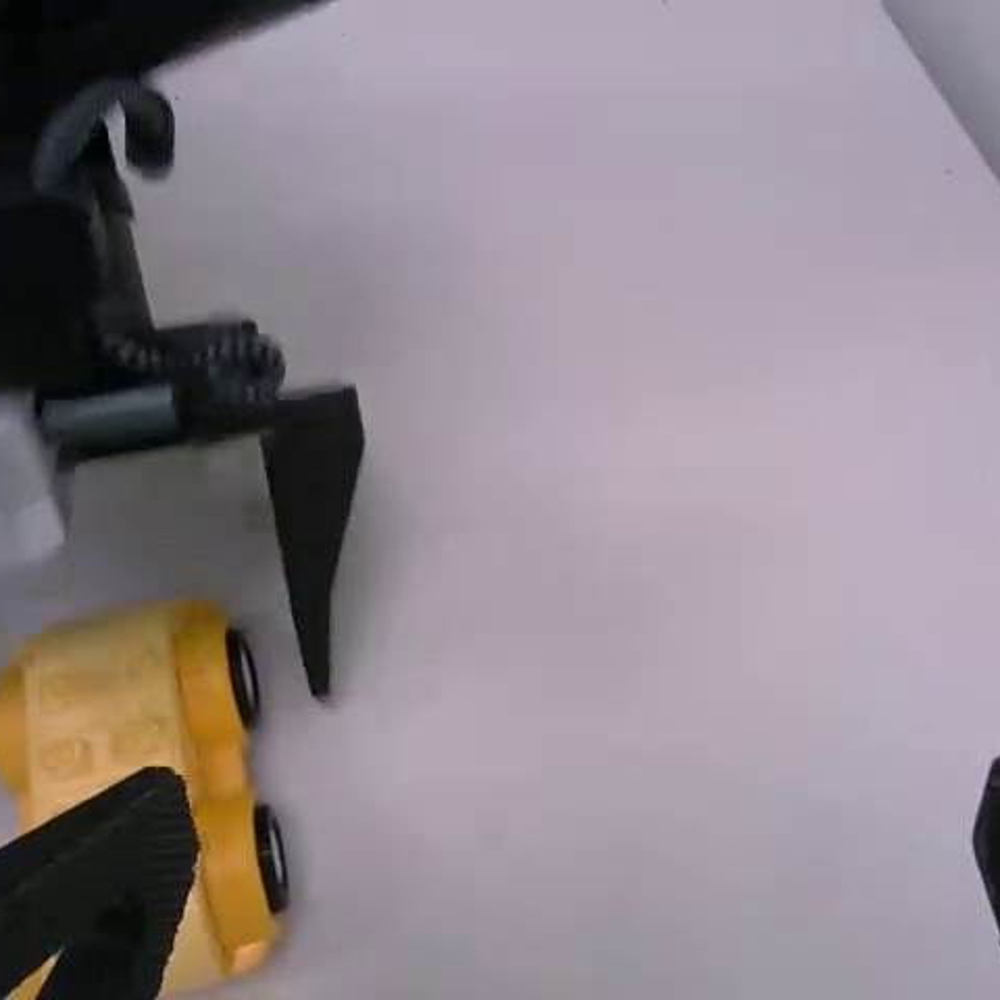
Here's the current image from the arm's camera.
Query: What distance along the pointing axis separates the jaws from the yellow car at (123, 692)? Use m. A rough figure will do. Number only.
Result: 0.09
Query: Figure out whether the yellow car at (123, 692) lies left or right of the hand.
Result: left
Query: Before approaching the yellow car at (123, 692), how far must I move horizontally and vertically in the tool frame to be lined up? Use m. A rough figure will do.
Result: left by 0.11, down by 0.05
